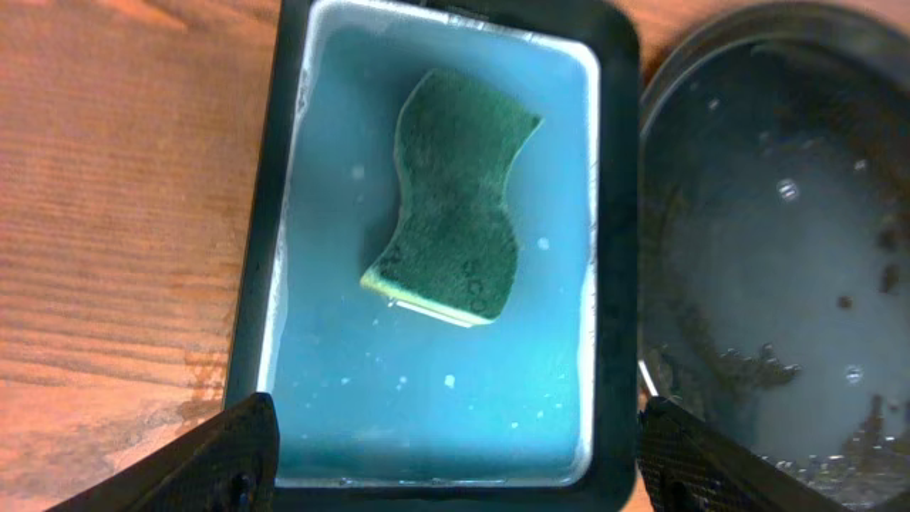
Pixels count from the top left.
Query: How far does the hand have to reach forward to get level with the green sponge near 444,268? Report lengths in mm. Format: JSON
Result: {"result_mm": 123}
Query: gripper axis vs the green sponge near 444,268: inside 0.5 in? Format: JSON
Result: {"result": false}
